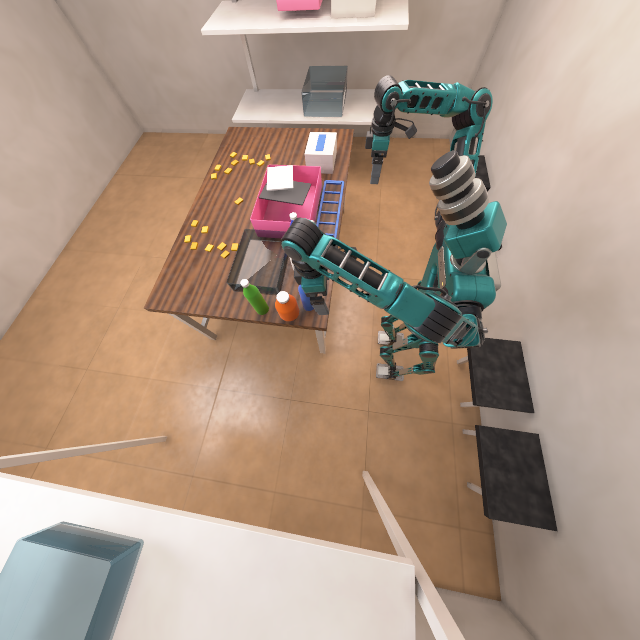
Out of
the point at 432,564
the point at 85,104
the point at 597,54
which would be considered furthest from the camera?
the point at 85,104

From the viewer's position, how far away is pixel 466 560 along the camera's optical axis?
137.0 centimetres

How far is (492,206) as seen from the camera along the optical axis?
1.900 feet

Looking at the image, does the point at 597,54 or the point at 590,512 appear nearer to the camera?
the point at 590,512

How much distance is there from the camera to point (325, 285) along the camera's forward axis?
1.648 ft

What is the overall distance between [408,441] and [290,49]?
380.5 cm

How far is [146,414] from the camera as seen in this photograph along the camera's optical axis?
5.897 ft

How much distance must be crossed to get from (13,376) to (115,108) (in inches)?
129.66

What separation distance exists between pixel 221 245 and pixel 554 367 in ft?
6.326

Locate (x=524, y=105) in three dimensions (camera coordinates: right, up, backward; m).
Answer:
(1.387, 1.455, -1.547)

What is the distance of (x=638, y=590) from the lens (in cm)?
75.2

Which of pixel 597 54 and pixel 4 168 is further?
pixel 4 168

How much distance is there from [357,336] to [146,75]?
3901mm

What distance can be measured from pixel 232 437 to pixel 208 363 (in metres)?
0.627

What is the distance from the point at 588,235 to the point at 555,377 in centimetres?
67.3

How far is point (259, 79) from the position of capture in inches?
101.37

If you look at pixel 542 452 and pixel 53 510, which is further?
pixel 542 452

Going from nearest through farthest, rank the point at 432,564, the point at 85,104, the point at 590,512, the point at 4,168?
the point at 590,512
the point at 432,564
the point at 4,168
the point at 85,104

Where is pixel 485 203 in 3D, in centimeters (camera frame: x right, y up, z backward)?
(39.3, 27.6, -54.1)

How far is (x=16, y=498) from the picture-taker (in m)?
0.641

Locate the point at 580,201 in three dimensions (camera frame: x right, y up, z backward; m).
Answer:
(1.242, 0.565, -1.088)

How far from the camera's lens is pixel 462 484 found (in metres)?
1.511

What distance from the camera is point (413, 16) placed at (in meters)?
2.032
